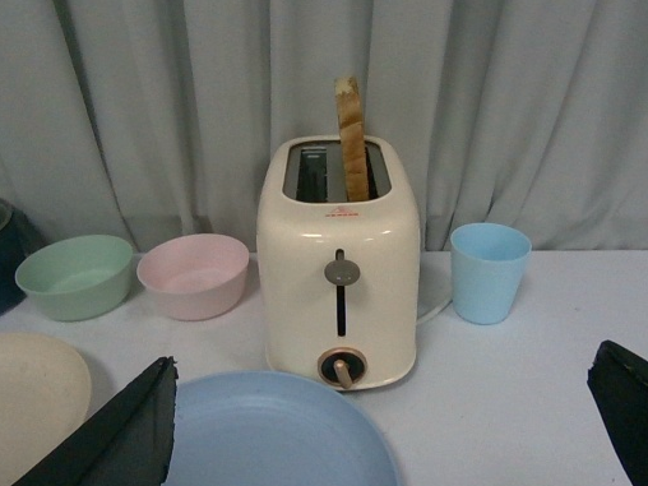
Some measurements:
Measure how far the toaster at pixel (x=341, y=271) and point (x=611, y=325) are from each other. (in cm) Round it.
33 centimeters

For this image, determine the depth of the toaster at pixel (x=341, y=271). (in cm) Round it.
35 centimeters

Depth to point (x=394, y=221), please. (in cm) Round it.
37 centimeters

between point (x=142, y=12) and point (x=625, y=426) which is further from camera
point (x=142, y=12)

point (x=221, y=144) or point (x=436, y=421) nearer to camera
point (x=436, y=421)

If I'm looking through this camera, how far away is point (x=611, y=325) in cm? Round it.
51 centimeters

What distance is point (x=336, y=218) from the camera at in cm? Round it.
37 centimeters

